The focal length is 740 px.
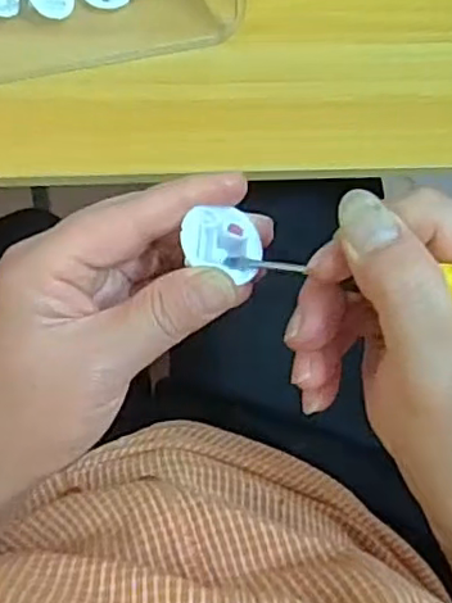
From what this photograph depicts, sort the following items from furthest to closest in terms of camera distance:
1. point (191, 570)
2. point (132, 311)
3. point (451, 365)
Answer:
1. point (191, 570)
2. point (132, 311)
3. point (451, 365)

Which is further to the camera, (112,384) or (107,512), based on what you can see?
(107,512)

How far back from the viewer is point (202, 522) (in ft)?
1.03

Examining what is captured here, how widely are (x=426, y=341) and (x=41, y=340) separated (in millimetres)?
129

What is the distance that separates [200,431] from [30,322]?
0.17 meters

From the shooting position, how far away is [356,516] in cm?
39.4

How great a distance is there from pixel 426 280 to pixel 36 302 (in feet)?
0.43

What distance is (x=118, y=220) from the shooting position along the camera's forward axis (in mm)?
262

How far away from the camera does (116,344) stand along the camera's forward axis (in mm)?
257

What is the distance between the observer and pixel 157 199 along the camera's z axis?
26.5 cm

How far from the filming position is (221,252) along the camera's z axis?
0.27 metres

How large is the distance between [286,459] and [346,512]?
40 millimetres

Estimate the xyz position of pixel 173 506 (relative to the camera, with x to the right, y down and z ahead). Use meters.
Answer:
(-0.022, 0.085, 0.320)

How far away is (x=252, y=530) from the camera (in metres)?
0.31

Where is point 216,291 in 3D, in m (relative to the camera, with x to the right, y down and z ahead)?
(-0.003, -0.004, 0.255)

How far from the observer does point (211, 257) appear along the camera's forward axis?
0.27 meters

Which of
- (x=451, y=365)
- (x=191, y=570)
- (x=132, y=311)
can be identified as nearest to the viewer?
(x=451, y=365)

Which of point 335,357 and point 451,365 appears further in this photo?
point 335,357

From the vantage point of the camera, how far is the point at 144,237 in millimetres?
266

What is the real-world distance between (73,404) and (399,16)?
1.318ft

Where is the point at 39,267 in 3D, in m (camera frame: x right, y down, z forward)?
(-0.065, -0.012, 0.259)

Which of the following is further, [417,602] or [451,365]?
[417,602]

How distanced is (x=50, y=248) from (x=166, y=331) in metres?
0.05
